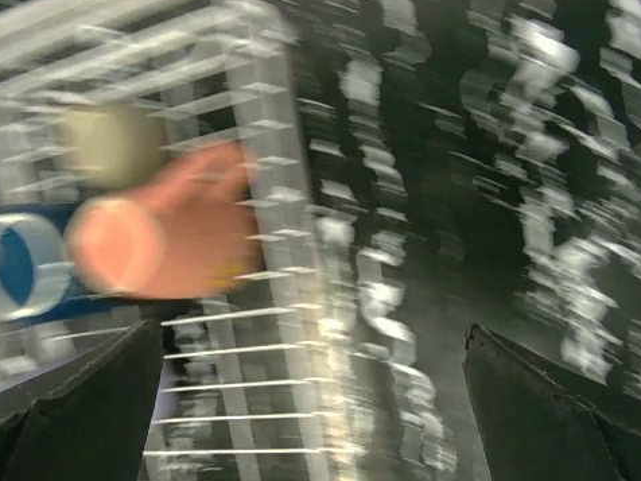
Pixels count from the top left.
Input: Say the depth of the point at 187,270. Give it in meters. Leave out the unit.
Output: 0.320
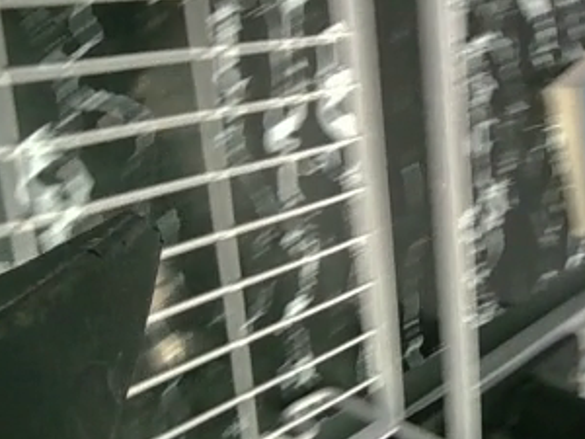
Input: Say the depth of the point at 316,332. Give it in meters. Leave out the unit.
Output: 0.456
